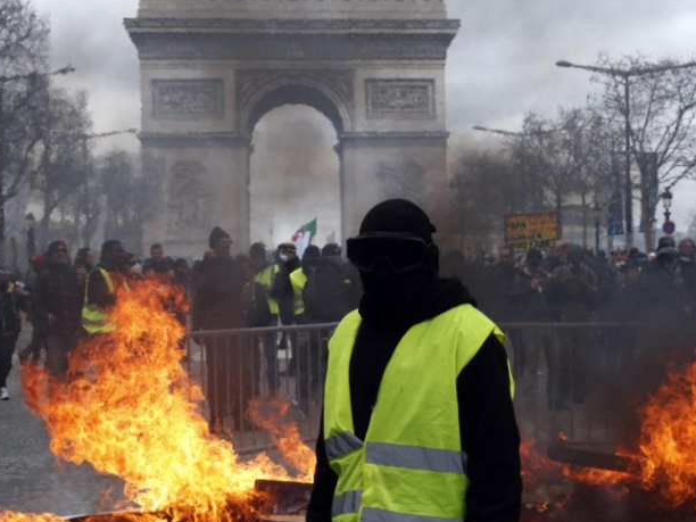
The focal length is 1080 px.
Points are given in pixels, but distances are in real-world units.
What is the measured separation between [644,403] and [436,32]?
3360 centimetres

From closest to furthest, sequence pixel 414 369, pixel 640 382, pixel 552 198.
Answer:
pixel 414 369
pixel 640 382
pixel 552 198

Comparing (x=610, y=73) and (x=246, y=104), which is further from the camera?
(x=246, y=104)

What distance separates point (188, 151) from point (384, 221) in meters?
38.9

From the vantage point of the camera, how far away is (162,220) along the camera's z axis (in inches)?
1616

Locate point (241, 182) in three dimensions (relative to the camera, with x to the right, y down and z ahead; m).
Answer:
(-4.00, -2.97, 41.03)

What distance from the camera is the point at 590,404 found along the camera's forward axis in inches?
305

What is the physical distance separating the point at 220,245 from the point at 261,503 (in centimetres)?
520

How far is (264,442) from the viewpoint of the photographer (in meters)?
8.65

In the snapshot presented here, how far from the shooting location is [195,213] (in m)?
40.4

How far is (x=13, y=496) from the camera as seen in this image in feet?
24.0

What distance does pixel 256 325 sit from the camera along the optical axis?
12.4m

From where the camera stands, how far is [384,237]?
2.59 meters

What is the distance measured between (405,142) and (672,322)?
33.5m

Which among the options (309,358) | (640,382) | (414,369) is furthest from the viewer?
(309,358)

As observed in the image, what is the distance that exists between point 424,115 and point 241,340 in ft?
109

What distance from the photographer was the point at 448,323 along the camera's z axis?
2542 millimetres

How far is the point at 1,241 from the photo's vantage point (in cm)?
3419

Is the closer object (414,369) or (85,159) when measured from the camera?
(414,369)

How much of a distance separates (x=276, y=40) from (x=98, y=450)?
1119 inches

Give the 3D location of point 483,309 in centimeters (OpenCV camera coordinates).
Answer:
(123, 44, 967)

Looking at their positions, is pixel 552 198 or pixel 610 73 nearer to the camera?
pixel 610 73

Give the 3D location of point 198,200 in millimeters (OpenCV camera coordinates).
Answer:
(-5508, -2230, 40258)
